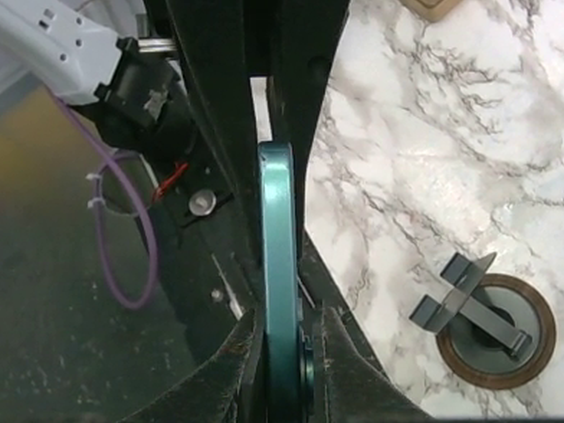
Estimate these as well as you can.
farther from lens, the point at x=98, y=143 or the point at x=469, y=22: point at x=98, y=143
the point at x=364, y=7–the point at x=381, y=125 distance (millimeters): 147
the point at x=381, y=125 camera range (millimeters): 554
the point at x=140, y=258 depth value (millimeters): 604
camera-to-point at x=364, y=7 distance (millimeters): 613
